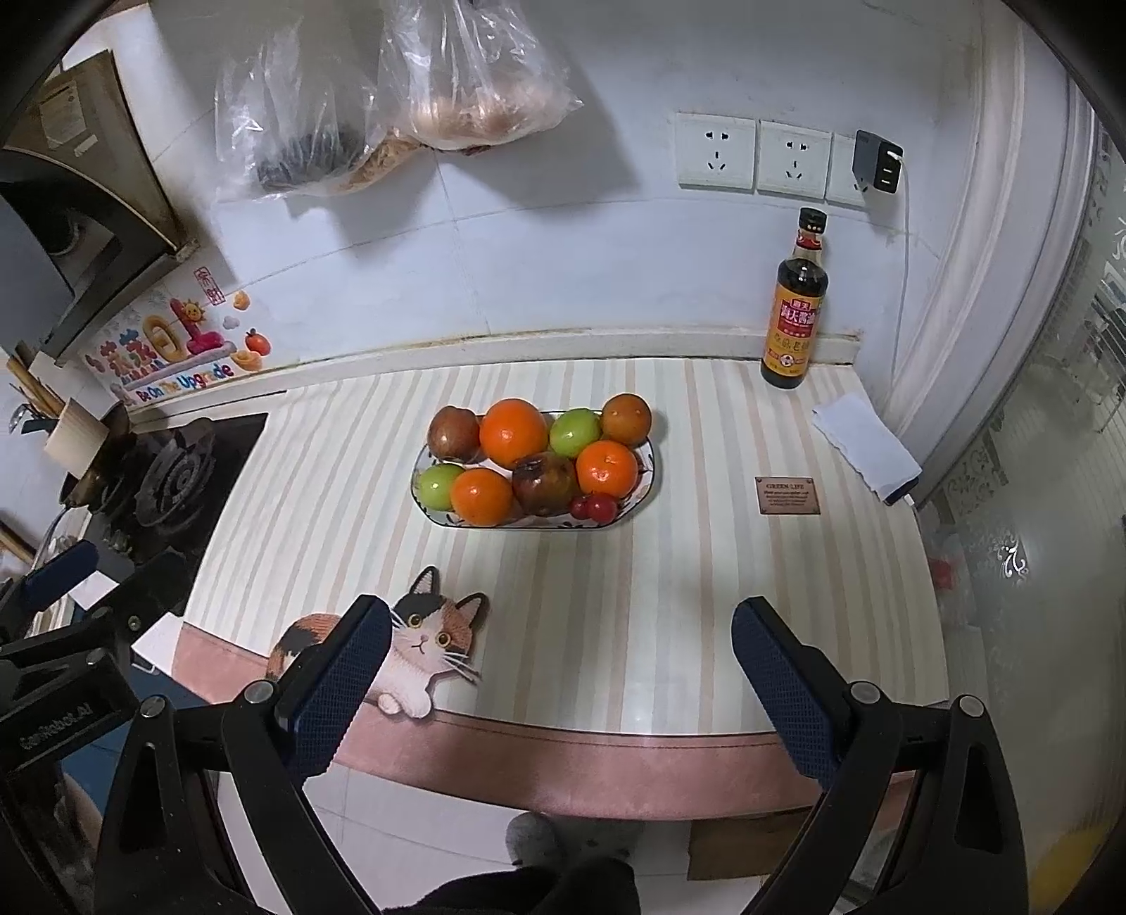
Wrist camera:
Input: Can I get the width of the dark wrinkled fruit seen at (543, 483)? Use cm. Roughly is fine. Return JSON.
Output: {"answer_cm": 6}
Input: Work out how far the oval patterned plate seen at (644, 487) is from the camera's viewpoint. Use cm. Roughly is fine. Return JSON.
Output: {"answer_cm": 44}
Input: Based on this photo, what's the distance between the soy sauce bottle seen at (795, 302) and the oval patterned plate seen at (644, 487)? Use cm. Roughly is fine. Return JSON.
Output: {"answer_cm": 28}
